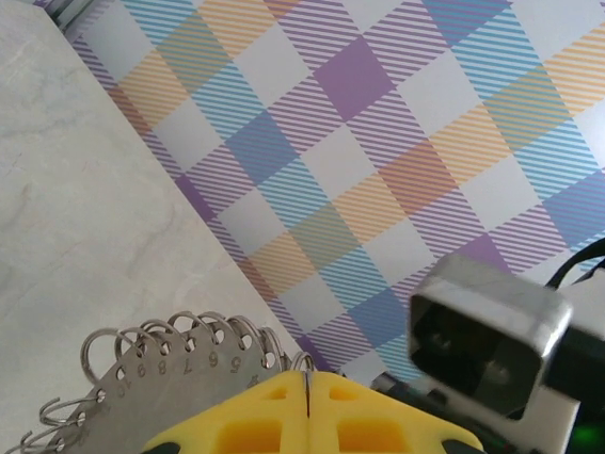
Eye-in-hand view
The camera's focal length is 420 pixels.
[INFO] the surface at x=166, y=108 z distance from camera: 67.7 cm
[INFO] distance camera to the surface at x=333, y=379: 8.4 cm
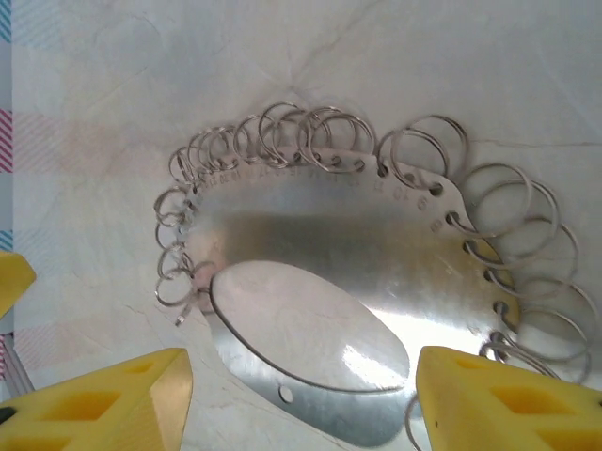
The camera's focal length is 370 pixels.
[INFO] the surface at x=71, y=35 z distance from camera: 31.5 cm
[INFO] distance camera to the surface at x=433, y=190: 12.0 cm
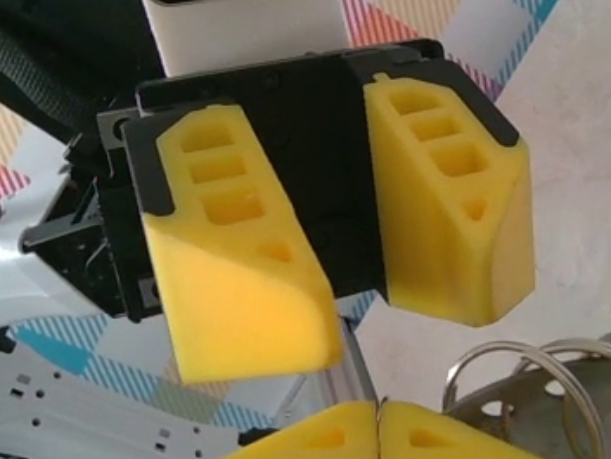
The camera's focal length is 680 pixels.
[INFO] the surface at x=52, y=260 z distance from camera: 31.0 cm
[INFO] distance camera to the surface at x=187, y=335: 12.3 cm
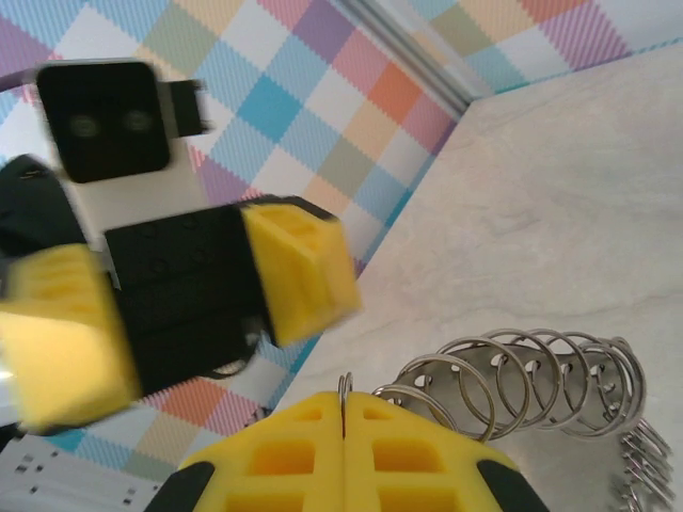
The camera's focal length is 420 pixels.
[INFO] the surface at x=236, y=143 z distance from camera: 72.8 cm
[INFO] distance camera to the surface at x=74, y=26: 62.6 cm
